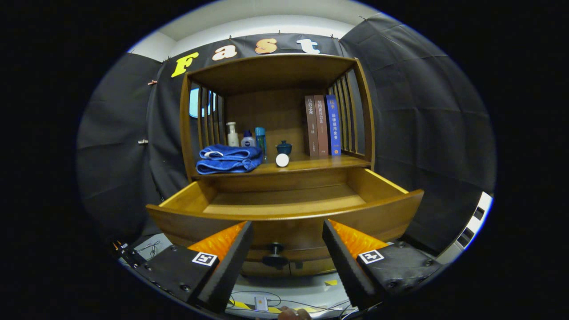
Input: The countertop located at (311, 165) is less than 0.2 m from camera, true? (yes/no)
Output: no
Input: Which sits in front relative to the camera, the dark lidded pot located at (284, 147) or the folded blue towel located at (229, 155)? Tell me briefly.
Output: The folded blue towel is nearer the lens.
Input: Which one is closer up, the point at (237, 123) or the point at (214, 206)? Tell me briefly.
Output: Looks like the point at (214, 206).
Input: Say the depth of the point at (181, 231). Tell me briefly.
Output: Roughly 0.186 m from the viewpoint.
